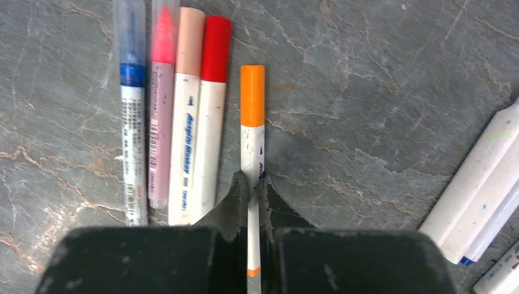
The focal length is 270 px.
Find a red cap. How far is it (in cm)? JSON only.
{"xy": [216, 38], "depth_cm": 12.6}
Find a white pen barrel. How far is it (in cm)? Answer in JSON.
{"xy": [211, 102], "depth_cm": 13.2}
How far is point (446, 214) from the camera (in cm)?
14.7
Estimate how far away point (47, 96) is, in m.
0.146
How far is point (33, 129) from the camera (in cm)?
15.2
